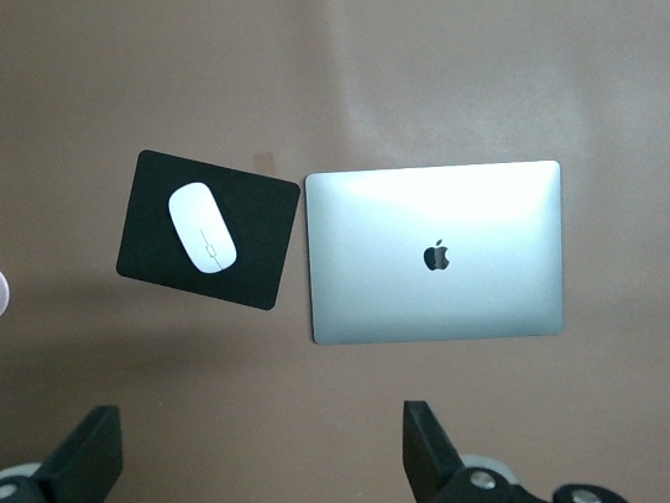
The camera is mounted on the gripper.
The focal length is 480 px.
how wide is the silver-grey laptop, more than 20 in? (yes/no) no
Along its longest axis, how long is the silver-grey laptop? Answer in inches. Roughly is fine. 12
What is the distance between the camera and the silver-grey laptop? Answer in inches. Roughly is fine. 23
